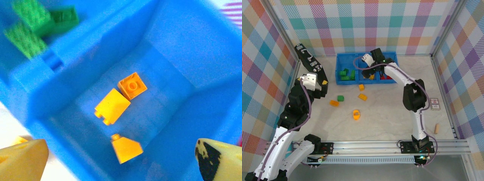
**Question:** the depth at pixel 179,102, in inches?
**Answer:** 9.7

**Question:** As seen in the photo, which lies farther from the camera: pixel 202,122 or the blue tray at 181,56?
**Answer:** blue tray at 181,56

**Question:** Looking at this photo, what's the depth of pixel 114,145, in inches?
**Answer:** 7.3

